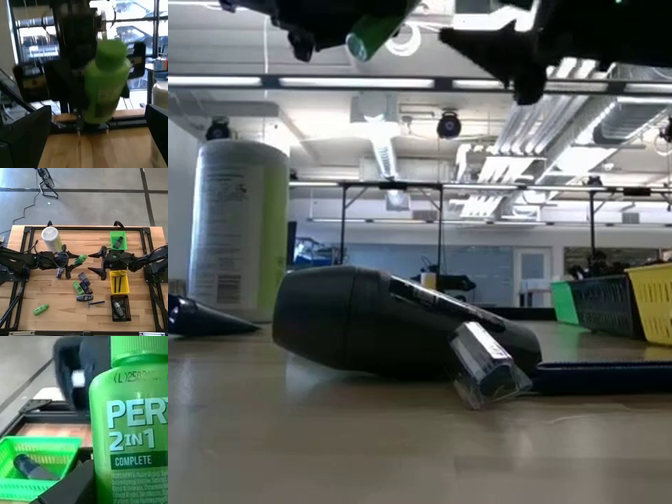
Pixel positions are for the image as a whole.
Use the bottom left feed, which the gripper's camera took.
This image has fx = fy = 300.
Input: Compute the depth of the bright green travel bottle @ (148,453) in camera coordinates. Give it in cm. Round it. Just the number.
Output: 8
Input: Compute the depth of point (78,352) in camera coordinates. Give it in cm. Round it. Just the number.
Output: 21
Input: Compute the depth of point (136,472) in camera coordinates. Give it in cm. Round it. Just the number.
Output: 8
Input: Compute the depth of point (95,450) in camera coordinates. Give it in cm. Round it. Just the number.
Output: 9
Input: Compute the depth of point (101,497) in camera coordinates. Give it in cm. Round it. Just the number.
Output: 9
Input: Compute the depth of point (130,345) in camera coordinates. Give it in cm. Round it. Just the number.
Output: 9
